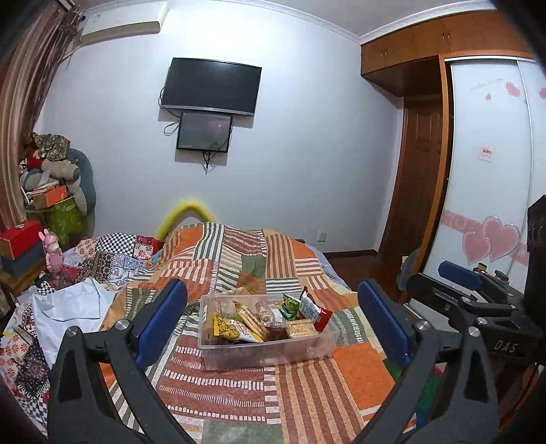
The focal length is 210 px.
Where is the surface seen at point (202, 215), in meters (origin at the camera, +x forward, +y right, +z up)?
(1.611, -0.570, 0.040)

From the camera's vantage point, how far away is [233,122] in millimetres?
1488

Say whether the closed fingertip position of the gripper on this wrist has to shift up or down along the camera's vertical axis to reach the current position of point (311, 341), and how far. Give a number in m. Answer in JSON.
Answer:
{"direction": "down", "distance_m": 0.181}

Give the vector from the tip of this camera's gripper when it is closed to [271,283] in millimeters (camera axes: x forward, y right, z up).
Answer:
(612, -7, -195)

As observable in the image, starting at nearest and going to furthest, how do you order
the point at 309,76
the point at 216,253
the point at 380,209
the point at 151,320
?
the point at 151,320 < the point at 216,253 < the point at 309,76 < the point at 380,209

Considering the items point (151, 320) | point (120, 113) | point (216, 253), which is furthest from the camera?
point (120, 113)

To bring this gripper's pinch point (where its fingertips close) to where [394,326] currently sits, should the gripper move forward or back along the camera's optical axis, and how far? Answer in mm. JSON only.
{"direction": "back", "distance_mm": 57}

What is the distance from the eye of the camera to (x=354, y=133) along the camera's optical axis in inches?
73.14

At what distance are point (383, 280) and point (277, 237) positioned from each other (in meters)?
1.499

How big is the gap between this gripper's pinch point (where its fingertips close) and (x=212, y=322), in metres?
0.254

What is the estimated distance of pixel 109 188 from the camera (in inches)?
50.67

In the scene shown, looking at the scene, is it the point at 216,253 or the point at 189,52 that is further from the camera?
the point at 189,52

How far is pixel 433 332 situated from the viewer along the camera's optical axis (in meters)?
0.060

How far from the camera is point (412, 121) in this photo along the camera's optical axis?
1785 mm

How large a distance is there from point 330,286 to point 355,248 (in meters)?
1.827

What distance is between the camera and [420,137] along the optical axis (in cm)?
171.7

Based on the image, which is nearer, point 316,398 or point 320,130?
point 316,398

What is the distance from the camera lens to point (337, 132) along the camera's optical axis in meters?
1.797

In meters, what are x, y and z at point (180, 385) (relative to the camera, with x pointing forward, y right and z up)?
(0.239, -0.154, -0.271)

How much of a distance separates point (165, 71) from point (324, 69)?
140.0 centimetres

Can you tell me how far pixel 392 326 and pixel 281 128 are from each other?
1.748m

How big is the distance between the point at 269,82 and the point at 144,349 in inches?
72.43

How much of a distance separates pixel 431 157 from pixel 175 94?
7.778 ft

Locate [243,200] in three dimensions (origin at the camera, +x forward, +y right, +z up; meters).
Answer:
(1.717, -0.251, 0.168)

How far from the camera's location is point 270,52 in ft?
4.475

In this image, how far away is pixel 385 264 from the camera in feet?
7.239
